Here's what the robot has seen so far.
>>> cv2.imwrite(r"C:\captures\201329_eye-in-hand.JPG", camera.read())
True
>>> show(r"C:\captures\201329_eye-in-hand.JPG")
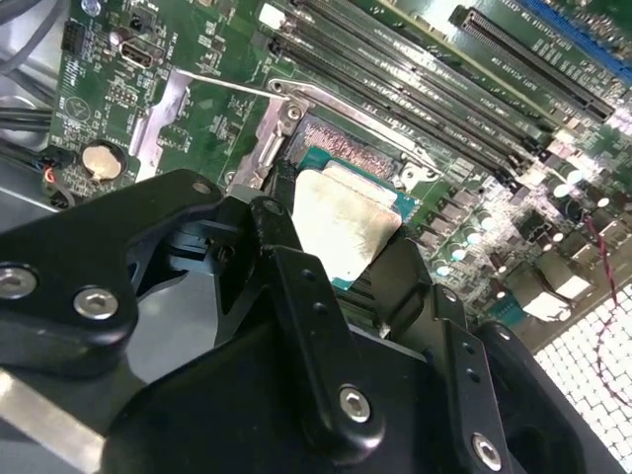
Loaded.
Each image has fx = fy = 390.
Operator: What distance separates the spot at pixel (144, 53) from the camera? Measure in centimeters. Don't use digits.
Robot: seventeen centimetres
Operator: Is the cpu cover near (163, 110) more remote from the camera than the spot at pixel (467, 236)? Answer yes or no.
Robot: no
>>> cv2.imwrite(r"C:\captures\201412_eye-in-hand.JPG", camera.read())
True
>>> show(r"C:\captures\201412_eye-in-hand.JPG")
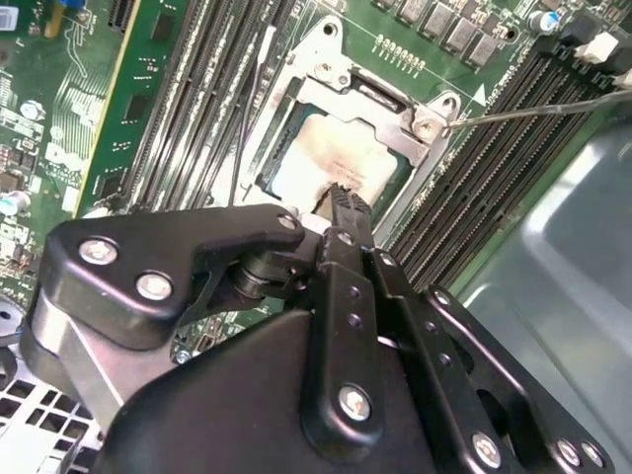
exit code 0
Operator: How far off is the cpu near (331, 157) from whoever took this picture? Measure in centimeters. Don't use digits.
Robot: sixteen centimetres
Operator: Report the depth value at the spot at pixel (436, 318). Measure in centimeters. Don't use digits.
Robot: ten centimetres
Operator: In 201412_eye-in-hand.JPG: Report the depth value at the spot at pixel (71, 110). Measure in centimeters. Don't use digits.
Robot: sixteen centimetres
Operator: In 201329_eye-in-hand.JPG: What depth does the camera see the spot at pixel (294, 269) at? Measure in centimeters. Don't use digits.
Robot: nine centimetres
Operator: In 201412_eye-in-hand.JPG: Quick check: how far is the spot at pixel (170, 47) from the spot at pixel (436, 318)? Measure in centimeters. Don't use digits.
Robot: thirteen centimetres
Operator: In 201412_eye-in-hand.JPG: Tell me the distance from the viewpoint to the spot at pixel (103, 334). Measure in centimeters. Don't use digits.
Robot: seven centimetres
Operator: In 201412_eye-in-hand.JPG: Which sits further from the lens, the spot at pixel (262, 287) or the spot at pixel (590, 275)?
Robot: the spot at pixel (590, 275)
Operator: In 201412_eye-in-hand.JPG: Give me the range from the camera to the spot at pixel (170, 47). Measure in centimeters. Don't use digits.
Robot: fourteen centimetres
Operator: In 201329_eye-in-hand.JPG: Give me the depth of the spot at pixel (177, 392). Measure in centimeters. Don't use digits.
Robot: six centimetres
